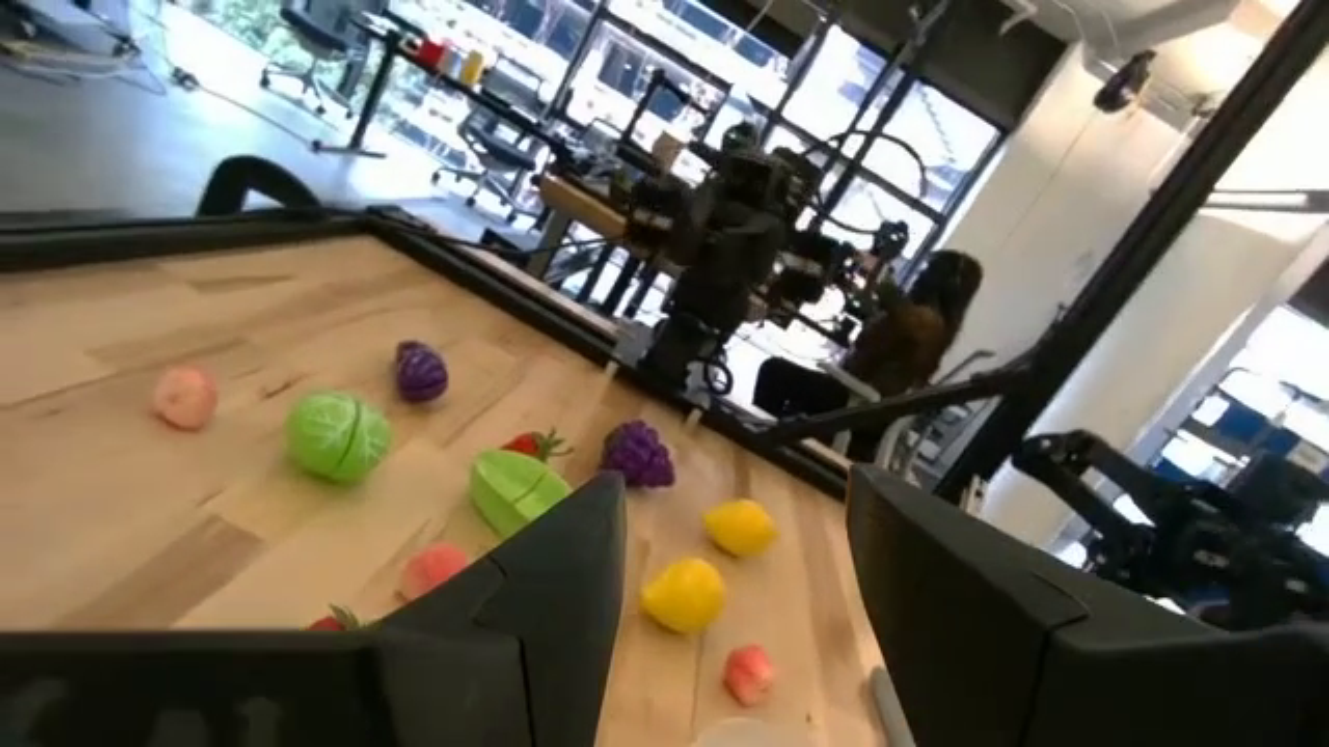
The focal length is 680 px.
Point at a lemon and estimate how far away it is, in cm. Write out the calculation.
Location: (740, 526)
Edges: (715, 541), (769, 514)
Span in the image = √((769 - 715)² + (541 - 514)²) = 60 px
True span ≈ 4.7 cm
Distance from the camera = focal length × true span / span in the image = 680 × 4.7 / 60 = 53.3 cm
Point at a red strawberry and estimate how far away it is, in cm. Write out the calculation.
Location: (750, 673)
Edges: (749, 646), (749, 706)
Span in the image = 706 - 646 = 60 px
True span ≈ 3.2 cm
Distance from the camera = focal length × true span / span in the image = 680 × 3.2 / 60 = 36.3 cm
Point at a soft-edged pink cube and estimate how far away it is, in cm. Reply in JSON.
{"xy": [441, 557], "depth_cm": 32.0}
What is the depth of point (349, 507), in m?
0.352
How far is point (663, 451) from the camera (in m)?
0.534
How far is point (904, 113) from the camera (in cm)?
432.2
